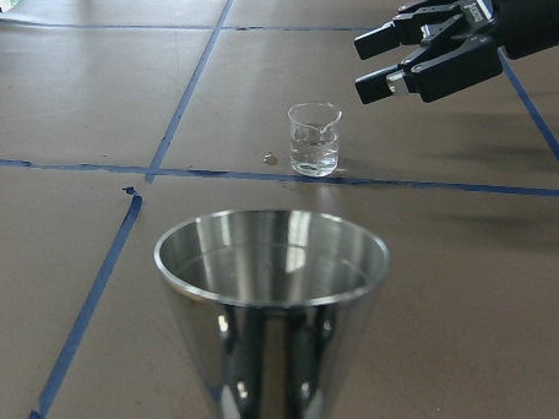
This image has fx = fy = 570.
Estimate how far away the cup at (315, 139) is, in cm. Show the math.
Physical span ≈ 4.4 cm
Endpoints: (291, 139), (337, 139)
Apparent span = 337 − 291 = 46 px
Distance from the camera = focal length × physical span / apparent span = 570 × 4.4 / 46 = 54.5 cm
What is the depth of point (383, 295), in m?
0.42
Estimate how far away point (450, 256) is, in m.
0.45
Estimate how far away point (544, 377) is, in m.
0.35
